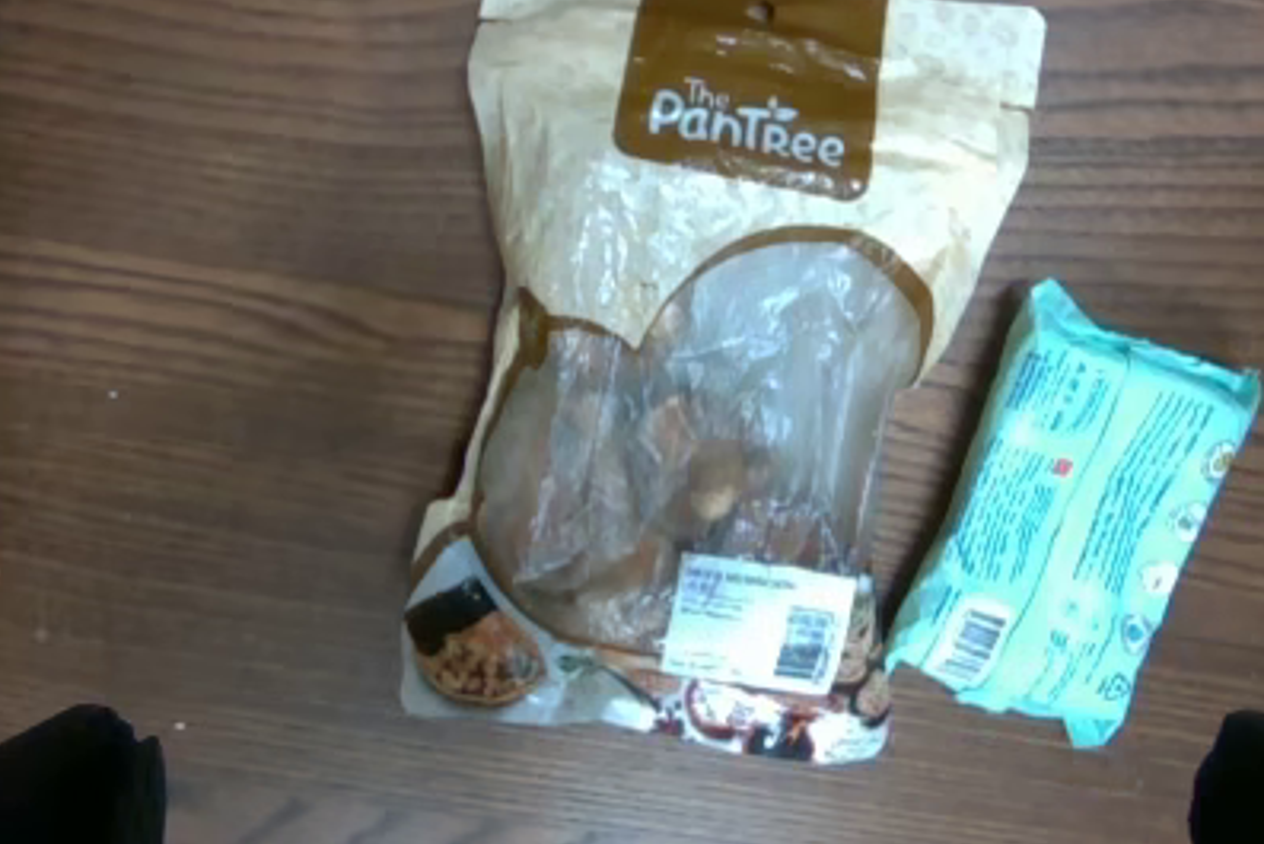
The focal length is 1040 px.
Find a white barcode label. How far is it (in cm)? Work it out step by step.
Pixel: (969, 644)
Edges: (948, 682), (991, 604)
Apparent span = √((991 − 948)² + (682 − 604)²) = 89 px
Actual span ≈ 2.7 cm
Distance = focal length × actual span ÷ apparent span = 1040 × 2.7 ÷ 89 = 31.6 cm
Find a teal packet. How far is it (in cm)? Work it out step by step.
Pixel: (1119, 418)
Edges: (988, 709), (1146, 341)
Apparent span = √((1146 − 988)² + (709 − 341)²) = 400 px
Actual span ≈ 11.8 cm
Distance = focal length × actual span ÷ apparent span = 1040 × 11.8 ÷ 400 = 30.7 cm
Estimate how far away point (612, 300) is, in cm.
27.9
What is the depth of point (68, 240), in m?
0.305
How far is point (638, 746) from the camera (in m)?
0.331
